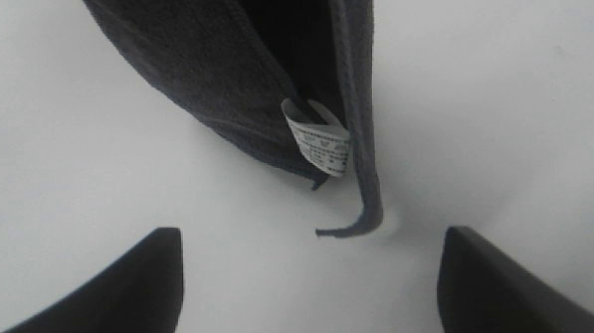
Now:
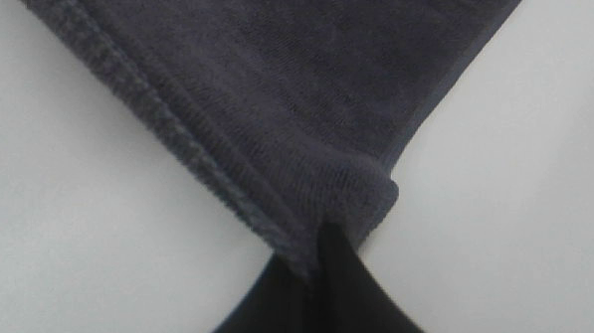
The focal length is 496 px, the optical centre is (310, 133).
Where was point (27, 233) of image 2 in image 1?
out of view
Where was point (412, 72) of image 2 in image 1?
out of view
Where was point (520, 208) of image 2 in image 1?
out of view
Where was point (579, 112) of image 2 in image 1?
out of view
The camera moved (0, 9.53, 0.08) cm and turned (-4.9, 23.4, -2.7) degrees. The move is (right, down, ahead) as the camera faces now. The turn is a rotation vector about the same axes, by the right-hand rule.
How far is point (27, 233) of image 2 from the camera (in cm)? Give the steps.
Same point in image 1: out of view, so can't triangulate
Depth ~ 16.8 cm
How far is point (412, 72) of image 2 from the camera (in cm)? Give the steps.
Same point in image 1: out of view, so can't triangulate
Depth ~ 24.4 cm
